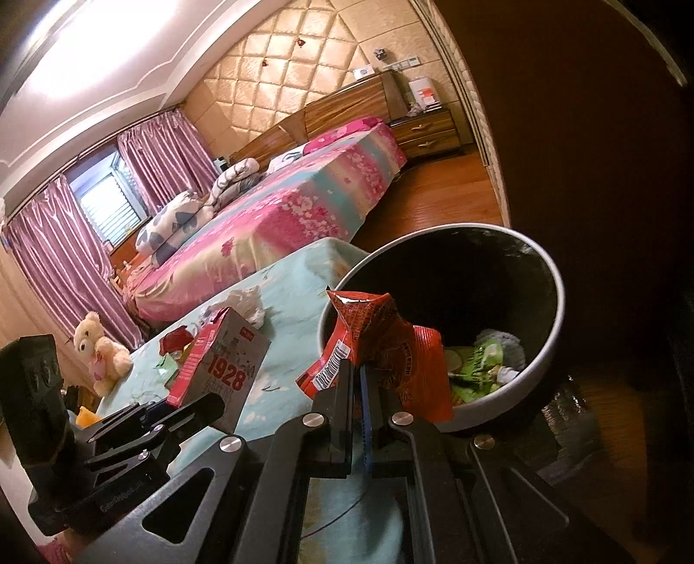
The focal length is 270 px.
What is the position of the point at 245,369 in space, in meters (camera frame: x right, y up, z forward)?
(-0.072, -0.049, 0.172)

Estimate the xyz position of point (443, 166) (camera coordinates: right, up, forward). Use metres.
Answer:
(0.691, 0.970, 1.751)

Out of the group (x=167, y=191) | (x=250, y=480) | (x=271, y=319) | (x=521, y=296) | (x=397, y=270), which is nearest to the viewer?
(x=250, y=480)

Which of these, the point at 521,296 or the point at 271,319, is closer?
the point at 521,296

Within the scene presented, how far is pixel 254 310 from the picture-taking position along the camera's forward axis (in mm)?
317

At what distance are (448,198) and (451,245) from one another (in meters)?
1.30

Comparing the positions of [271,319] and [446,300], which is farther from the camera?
[271,319]

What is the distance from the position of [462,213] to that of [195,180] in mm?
2822

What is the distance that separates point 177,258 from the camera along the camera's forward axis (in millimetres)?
1241

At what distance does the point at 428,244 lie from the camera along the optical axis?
262 mm

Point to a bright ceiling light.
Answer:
(87, 52)

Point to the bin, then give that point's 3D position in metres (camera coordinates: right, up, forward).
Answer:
(551, 343), at (0.109, -0.025, 0.116)

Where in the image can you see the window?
[106,208]

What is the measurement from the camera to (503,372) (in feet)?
0.72

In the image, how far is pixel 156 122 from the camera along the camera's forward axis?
1968mm

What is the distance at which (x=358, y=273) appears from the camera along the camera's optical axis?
0.849 ft

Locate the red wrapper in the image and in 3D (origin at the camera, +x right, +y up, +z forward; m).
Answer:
(382, 352), at (0.015, -0.025, 0.121)

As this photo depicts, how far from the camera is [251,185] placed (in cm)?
196.4

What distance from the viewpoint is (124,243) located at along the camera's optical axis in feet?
6.28

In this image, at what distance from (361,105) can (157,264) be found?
203.0cm

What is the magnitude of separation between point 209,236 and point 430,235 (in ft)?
3.65
